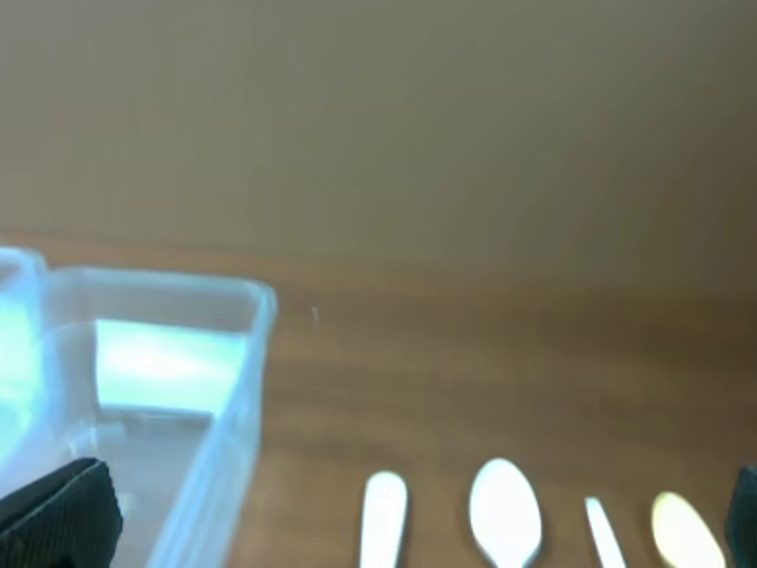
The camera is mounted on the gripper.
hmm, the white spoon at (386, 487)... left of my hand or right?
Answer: left
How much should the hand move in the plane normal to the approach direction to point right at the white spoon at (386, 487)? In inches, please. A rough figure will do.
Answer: 1 left and 8 down
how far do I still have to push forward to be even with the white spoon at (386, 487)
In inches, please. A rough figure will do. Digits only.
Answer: 8
